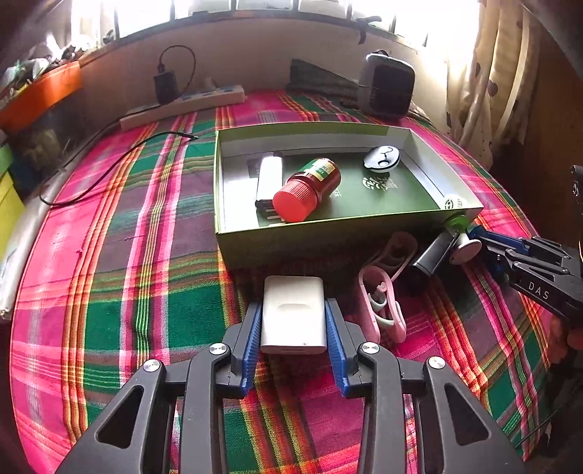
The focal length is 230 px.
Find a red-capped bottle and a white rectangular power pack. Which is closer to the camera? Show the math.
Red-capped bottle: pixel (316, 180), depth ≈ 15.5 cm
White rectangular power pack: pixel (294, 319), depth ≈ 10.6 cm
Comparison: 10.6 < 15.5
Closer to the camera: white rectangular power pack
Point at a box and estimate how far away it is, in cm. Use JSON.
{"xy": [422, 193], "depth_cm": 21.0}
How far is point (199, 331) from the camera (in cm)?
11.8
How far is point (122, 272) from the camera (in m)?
0.134
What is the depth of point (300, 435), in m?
0.086
